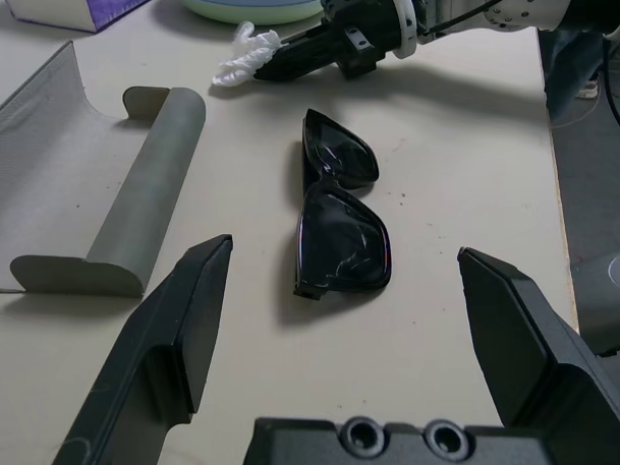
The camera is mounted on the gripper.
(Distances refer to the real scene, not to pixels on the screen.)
The spot at pixel (16, 290) from the spot at pixel (450, 350), distance? Around 23.6 cm.
What distance is there between the spot at pixel (478, 93) and the spot at pixel (609, 282)? Around 22.8 cm.
Estimate depth: the spot at pixel (153, 230). Around 23.1 cm.
which is nearer, the spot at pixel (466, 332) or the spot at pixel (478, 93) The spot at pixel (466, 332).
Say the depth of the spot at pixel (314, 401). Around 18.8 cm.
Which object has the greater depth, the spot at pixel (609, 282) or the spot at pixel (16, 290)? The spot at pixel (609, 282).
Let me check the distance from the spot at pixel (466, 332) to the spot at pixel (314, 401). Around 9.2 cm.
